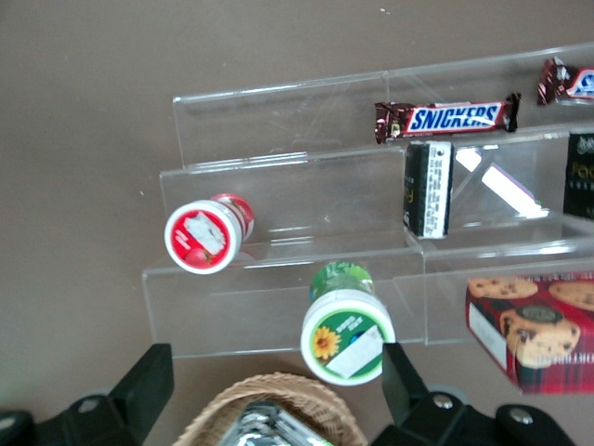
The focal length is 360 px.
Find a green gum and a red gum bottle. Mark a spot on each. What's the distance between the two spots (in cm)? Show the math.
Green gum: pixel (347, 334), depth: about 20.7 cm
Red gum bottle: pixel (205, 234), depth: about 26.6 cm
Offset in the image plane: about 11.3 cm
Depth offset = 26.6 - 20.7 = 5.9 cm
Total distance = sqrt(offset in the image plane^2 + depth offset^2) = sqrt(11.3^2 + 5.9^2) = 12.7 cm
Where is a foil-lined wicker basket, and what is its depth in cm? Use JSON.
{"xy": [268, 409], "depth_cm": 40.3}
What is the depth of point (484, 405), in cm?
46.2
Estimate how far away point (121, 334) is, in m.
0.474
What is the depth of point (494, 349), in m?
0.232
